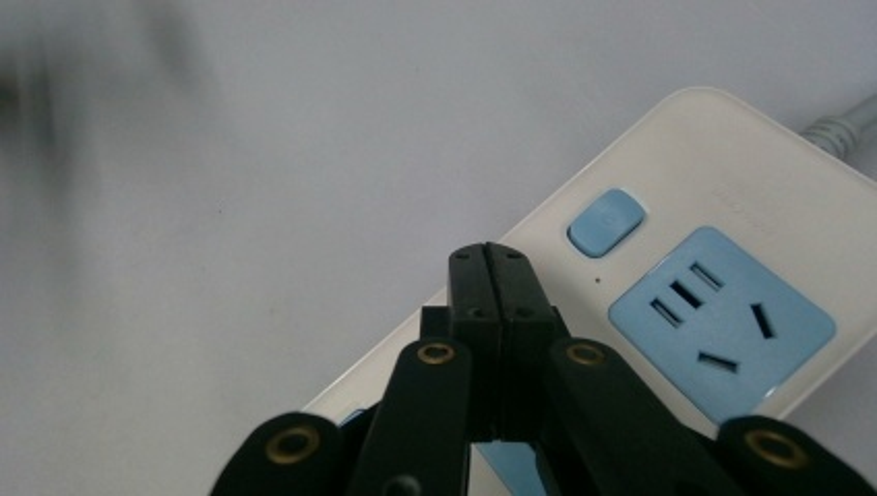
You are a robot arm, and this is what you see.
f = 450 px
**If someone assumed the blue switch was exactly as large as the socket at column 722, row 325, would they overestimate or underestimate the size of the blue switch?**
overestimate

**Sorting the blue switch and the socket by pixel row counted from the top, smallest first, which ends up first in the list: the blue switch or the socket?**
the blue switch

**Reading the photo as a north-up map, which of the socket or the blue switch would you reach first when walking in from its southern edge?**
the socket

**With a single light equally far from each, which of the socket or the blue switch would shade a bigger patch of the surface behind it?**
the socket

